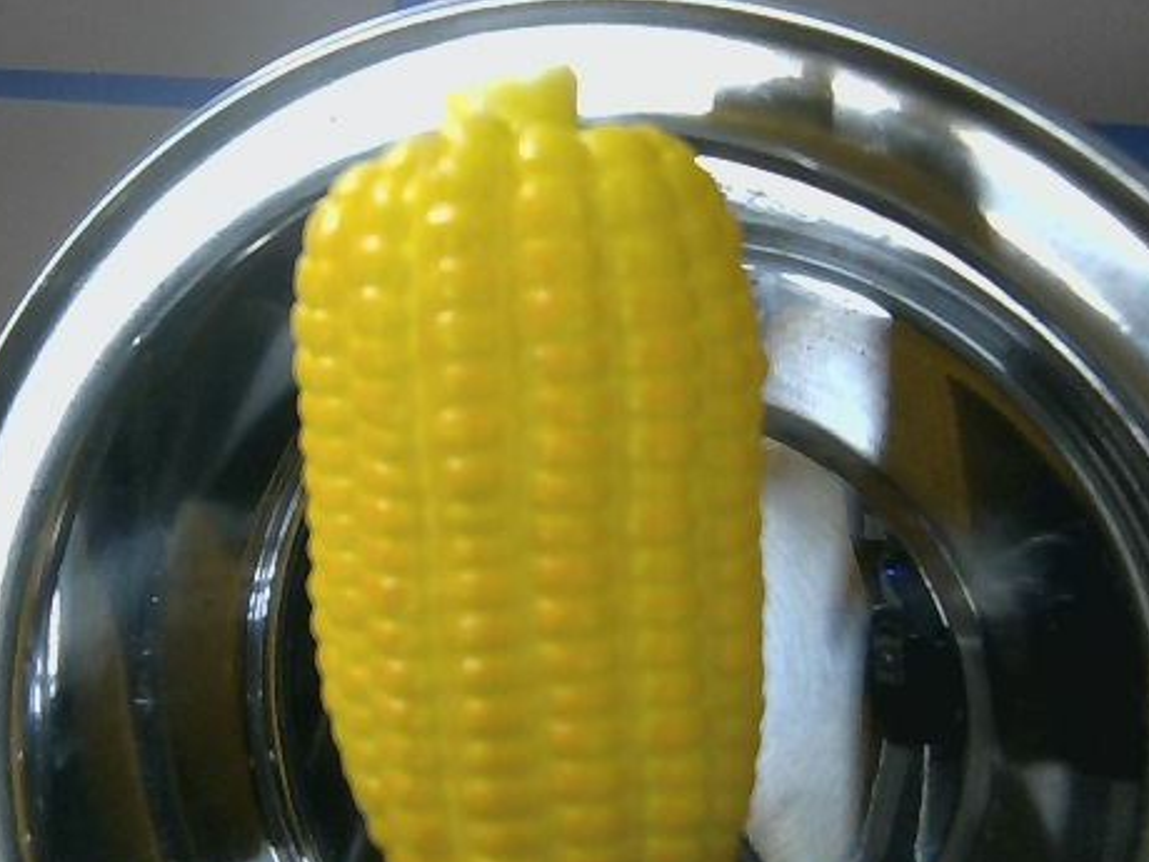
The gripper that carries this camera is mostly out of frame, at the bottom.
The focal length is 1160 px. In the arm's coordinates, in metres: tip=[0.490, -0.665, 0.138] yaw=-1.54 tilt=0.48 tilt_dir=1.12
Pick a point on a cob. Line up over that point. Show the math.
Cob: pixel (528, 366)
Going straight down, the gripper lands at: (538, 836)
Error right in the image ≈ 0.022 m
Error up in the image ≈ 0.057 m
Image right, in the arm's axes = (cos(yaw), sin(yaw)) = (cos(-1.54), sin(-1.54)) = (0.031, -1.000)
Image up, in the arm's axes = (-sin(yaw), cos(yaw)) = (1.000, 0.031)
Move = error right × image right + error up × image up = 0.022 × (0.031, -1.000) + 0.057 × (1.000, 0.031) = (0.058, -0.020) m
New position = tip + move = (0.490, -0.665) + (0.058, -0.020) = (0.548, -0.685) m
Distance to move = √(0.058² + (-0.020)²) = 0.061 m
Lined up before the move (within 0.02 m)? 0.061 ≥ 0.02, so no
